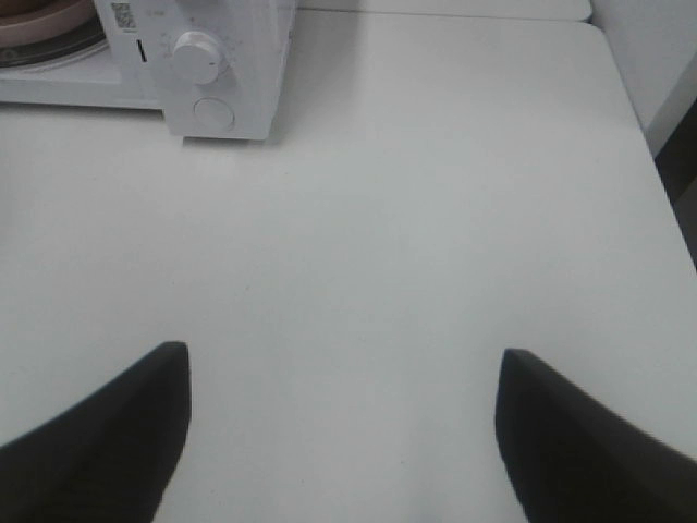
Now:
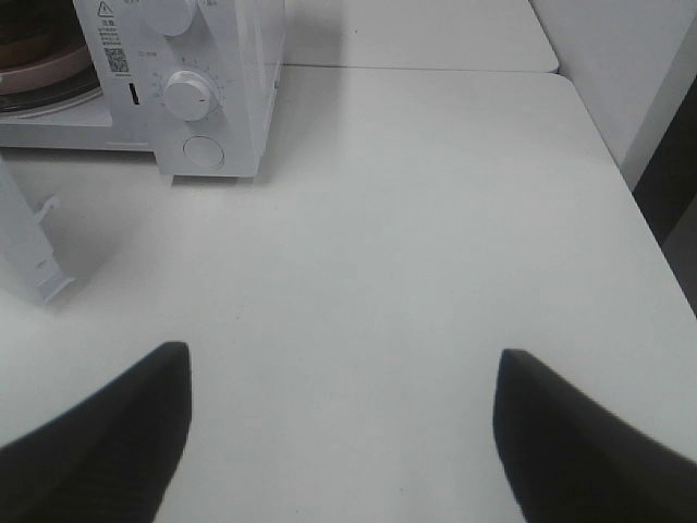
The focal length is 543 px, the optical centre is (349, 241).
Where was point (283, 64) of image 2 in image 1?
[298, 8]
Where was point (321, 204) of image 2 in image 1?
[334, 168]
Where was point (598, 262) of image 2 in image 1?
[615, 236]
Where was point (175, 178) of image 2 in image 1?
[186, 139]
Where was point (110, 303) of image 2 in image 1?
[124, 270]
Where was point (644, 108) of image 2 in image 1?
[677, 72]
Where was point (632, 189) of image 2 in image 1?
[655, 155]
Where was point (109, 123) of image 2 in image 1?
[117, 80]
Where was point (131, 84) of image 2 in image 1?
[138, 41]
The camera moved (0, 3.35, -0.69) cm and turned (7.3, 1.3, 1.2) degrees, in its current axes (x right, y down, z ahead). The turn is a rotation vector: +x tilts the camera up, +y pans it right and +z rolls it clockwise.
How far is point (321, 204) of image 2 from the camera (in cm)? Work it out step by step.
Same point in image 1: (334, 168)
Lens distortion: small
Corrected for the turn = (334, 168) rotated by (-7.3, -1.3, -1.2) degrees = (321, 238)
Disparity in y = 238 - 204 = 34 px
Pixels from centre = 238 - 241 = -3 px
Depth = (focal length · move down - pixels from centre · move ahead) / disparity = (543 · 3.35 - (-3) · (-0.69)) / 34 = (1819.05 - 2.07) / 34 = 1816.98 / 34 = 53.4 cm
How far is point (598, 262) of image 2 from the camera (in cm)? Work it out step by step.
Same point in image 1: (615, 236)
Lens distortion: small
Corrected for the turn = (615, 236) rotated by (-7.3, -1.3, -1.2) degrees = (602, 300)
Disparity in y = 300 - 262 = 38 px
Pixels from centre = 300 - 241 = 59 px
Depth = (focal length · move down - pixels from centre · move ahead) / disparity = (543 · 3.35 - 59 · (-0.69)) / 38 = (1819.05 - (-40.71)) / 38 = 1859.76 / 38 = 48.9 cm
